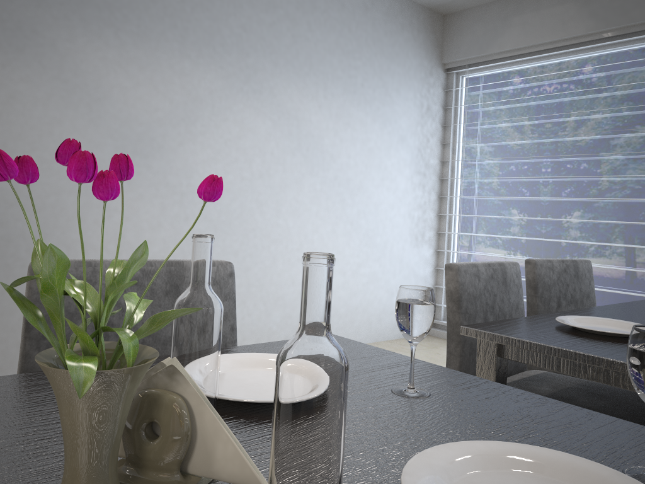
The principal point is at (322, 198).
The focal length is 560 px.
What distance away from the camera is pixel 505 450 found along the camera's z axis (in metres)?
0.53

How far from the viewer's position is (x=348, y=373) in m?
0.39

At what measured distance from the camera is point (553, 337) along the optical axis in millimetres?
1178

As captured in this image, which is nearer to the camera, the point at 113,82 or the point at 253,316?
the point at 113,82

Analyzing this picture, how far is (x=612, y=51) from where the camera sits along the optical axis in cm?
356

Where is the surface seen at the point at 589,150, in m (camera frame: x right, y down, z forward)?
(1.74, -0.31, 3.63)

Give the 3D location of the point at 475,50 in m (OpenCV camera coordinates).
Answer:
(1.14, -1.10, 4.15)

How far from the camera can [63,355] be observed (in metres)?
0.41

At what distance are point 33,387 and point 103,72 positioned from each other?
89.2 inches

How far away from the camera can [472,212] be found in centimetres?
427

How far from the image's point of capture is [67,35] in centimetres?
255

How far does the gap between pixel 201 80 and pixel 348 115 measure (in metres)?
1.10

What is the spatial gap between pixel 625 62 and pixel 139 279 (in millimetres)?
3496

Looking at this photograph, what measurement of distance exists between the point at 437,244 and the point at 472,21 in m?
1.71

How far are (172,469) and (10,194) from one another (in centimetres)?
233

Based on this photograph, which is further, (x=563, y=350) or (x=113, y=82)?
(x=113, y=82)

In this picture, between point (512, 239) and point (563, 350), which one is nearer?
point (563, 350)

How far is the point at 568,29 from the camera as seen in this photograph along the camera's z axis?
362 centimetres

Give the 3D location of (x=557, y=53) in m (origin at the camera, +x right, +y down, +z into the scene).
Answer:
(1.59, -0.98, 3.77)

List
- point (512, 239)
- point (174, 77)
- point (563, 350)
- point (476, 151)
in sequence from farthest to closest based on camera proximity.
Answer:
point (476, 151), point (512, 239), point (174, 77), point (563, 350)

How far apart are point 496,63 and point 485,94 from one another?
0.27 m

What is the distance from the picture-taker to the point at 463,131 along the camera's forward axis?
4375 mm

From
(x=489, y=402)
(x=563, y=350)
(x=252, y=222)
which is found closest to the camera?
(x=489, y=402)
